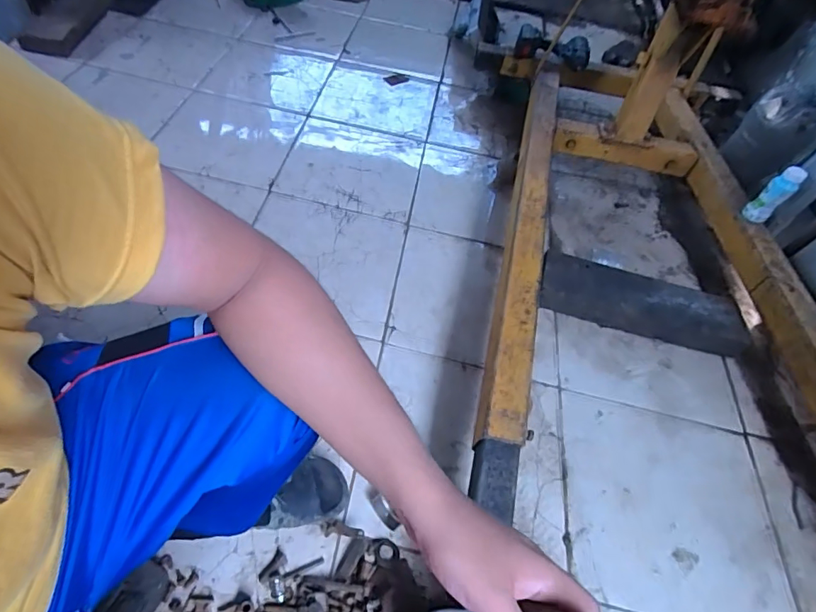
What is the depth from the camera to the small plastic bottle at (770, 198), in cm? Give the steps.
Edge pixels: (747, 221), (801, 167)
Physical size across the line of sight ~ 19.0 cm
Size in the image = sqrt((801 - 747)**2 + (221 - 167)**2) = 76 px
Focal length ~ 470 px
Distance = focal length * physical size / size in the image = 470 * 19.0 / 76 = 117.5 cm
